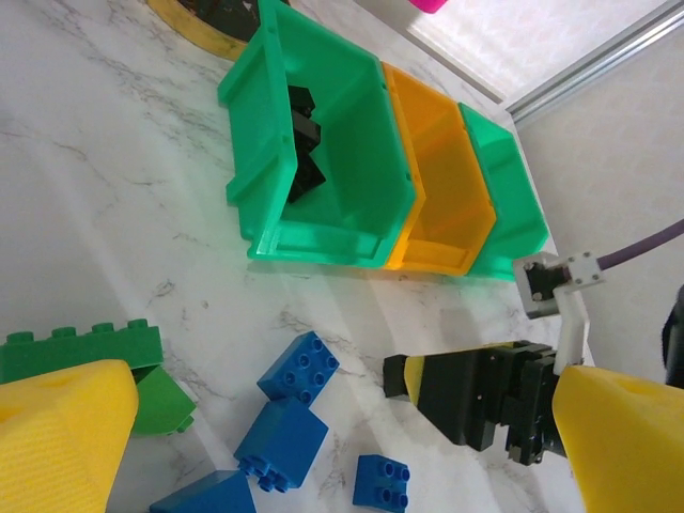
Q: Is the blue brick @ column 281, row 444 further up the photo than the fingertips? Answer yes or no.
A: No.
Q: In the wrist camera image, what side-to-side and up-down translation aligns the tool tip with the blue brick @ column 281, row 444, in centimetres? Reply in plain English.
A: Translate 3.5 cm to the left and 13.1 cm down.
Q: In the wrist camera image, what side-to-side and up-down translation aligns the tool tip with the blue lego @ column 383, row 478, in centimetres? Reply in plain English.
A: Translate 2.6 cm to the right and 19.5 cm down.
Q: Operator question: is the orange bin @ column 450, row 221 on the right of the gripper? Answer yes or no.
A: yes
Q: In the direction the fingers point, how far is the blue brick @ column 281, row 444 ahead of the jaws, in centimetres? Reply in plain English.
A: 7.9 cm along the approach axis.
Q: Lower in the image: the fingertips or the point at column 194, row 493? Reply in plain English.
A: In the image, the point at column 194, row 493 appears lower than the fingertips.
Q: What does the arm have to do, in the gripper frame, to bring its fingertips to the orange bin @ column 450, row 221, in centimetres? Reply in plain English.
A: The TCP reaches the orange bin @ column 450, row 221 after a tool-frame translation of 10.5 cm to the right, 10.9 cm down and 32.3 cm forward.
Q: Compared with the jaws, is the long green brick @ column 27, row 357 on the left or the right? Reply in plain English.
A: left
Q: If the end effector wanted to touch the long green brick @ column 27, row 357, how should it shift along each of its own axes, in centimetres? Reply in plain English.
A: The TCP reaches the long green brick @ column 27, row 357 after a tool-frame translation of 13.2 cm to the left, 4.9 cm down and 5.8 cm forward.
